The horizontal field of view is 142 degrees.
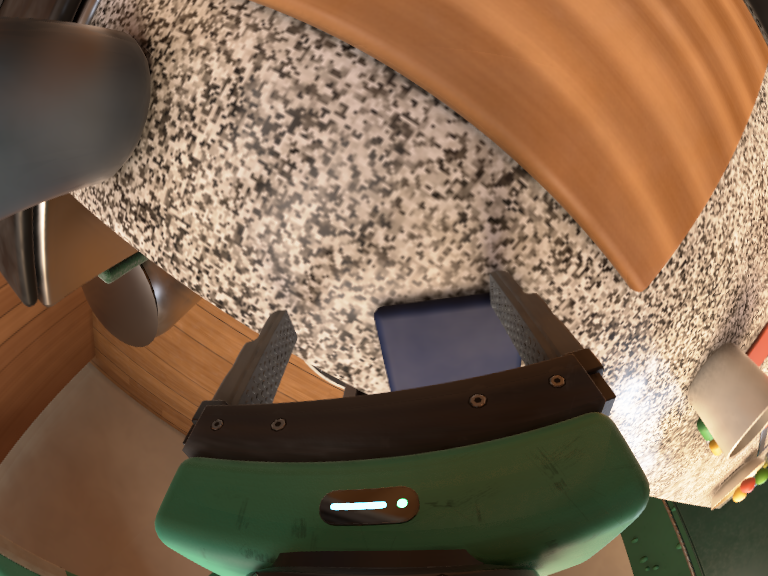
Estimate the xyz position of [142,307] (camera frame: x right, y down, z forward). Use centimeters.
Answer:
(-58.8, 4.8, 59.4)

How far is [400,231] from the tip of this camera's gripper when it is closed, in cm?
4.1

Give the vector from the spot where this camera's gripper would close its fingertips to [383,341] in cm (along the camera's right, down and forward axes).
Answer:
(-0.3, 2.1, 1.5)

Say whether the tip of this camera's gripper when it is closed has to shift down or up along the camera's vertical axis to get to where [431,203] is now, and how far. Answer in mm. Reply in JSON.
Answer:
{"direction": "up", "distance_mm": 54}

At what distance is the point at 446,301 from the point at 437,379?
55 mm

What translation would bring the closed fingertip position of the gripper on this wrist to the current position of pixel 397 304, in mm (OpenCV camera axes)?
(5, -1, 12)

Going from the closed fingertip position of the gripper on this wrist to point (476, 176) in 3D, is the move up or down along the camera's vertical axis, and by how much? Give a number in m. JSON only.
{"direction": "up", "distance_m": 0.067}

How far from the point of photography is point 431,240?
6.40 inches

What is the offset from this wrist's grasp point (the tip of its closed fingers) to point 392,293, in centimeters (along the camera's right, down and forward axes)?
(0.2, -0.7, 1.4)

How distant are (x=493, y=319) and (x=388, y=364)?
0.07 metres

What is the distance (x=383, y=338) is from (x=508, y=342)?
0.08 meters

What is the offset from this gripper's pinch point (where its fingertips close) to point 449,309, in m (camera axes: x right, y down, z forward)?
(0.034, 0.001, 0.003)

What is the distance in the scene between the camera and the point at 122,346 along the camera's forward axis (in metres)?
1.53

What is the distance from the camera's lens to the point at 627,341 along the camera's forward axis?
0.606ft

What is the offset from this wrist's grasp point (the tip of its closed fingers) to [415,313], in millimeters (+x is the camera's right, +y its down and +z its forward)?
(15, 4, 6)

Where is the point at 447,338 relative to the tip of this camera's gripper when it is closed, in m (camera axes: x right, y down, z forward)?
(0.034, 0.019, 0.011)

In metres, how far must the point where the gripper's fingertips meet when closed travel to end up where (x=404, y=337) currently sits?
0.02

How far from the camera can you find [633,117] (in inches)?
4.13

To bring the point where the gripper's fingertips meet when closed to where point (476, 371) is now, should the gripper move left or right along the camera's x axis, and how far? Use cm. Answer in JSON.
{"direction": "right", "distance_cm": 5.6}

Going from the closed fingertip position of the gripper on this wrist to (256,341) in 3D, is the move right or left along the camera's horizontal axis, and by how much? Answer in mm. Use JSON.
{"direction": "left", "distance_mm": 63}
